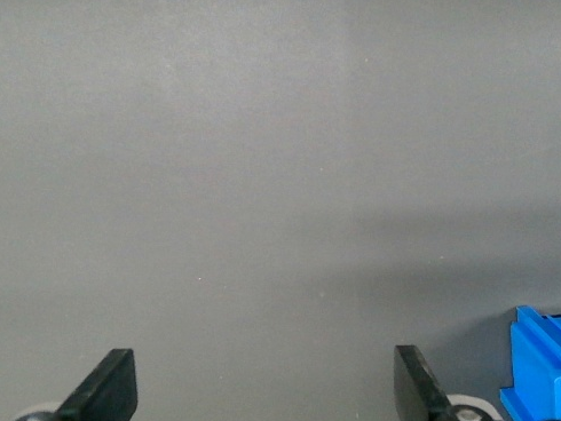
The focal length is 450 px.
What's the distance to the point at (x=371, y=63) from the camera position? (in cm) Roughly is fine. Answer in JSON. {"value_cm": 51}
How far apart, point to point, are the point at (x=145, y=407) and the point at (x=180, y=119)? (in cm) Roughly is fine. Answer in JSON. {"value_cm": 40}
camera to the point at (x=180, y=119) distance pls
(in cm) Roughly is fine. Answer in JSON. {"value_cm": 54}
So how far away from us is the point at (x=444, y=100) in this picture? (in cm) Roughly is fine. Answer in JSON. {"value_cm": 51}
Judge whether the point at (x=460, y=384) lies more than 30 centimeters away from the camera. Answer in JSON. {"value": true}
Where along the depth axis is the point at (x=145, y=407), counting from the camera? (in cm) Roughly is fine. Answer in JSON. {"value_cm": 63}
